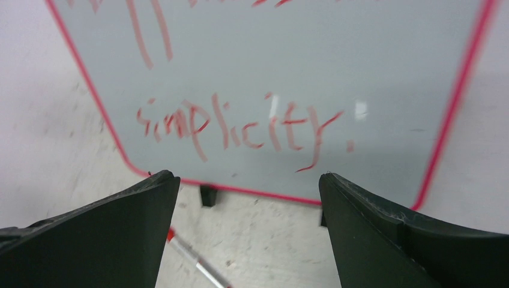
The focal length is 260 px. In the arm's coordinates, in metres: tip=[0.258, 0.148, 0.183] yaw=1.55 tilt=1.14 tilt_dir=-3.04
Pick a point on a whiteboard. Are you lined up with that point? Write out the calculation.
Whiteboard: pixel (259, 94)
Going straight down, the gripper lands at: (283, 192)
Gap right in the picture ≈ -0.008 m
Gap up in the picture ≈ 0.079 m
Picture right, in the arm's axes = (cos(yaw), sin(yaw)) = (cos(1.55), sin(1.55)) = (0.021, 1.000)
Picture up, in the arm's axes = (-sin(yaw), cos(yaw)) = (-1.000, 0.021)
Move = gap right * picture right + gap up * picture up = -0.008 * (0.021, 1.000) + 0.079 * (-1.000, 0.021) = (-0.079, -0.006) m
Target = tip + move = (0.258, 0.148) + (-0.079, -0.006) = (0.179, 0.142) m
Distance to move = sqrt((-0.079)^2 + (-0.006)^2) = 0.079 m
Lined up (within 0.02 m)? 0.079 >= 0.02, so no
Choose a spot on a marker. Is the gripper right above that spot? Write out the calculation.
Marker: pixel (182, 247)
Going straight down, the gripper lands at: (283, 192)
Gap right in the picture ≈ -0.139 m
Gap up in the picture ≈ -0.066 m
Picture right, in the arm's axes = (cos(yaw), sin(yaw)) = (cos(1.55), sin(1.55)) = (0.021, 1.000)
Picture up, in the arm's axes = (-sin(yaw), cos(yaw)) = (-1.000, 0.021)
Move = gap right * picture right + gap up * picture up = -0.139 * (0.021, 1.000) + (-0.066) * (-1.000, 0.021) = (0.063, -0.140) m
Target = tip + move = (0.258, 0.148) + (0.063, -0.140) = (0.321, 0.008) m
Distance to move = sqrt(0.063^2 + (-0.140)^2) = 0.154 m
Lined up (within 0.02 m)? 0.154 >= 0.02, so no
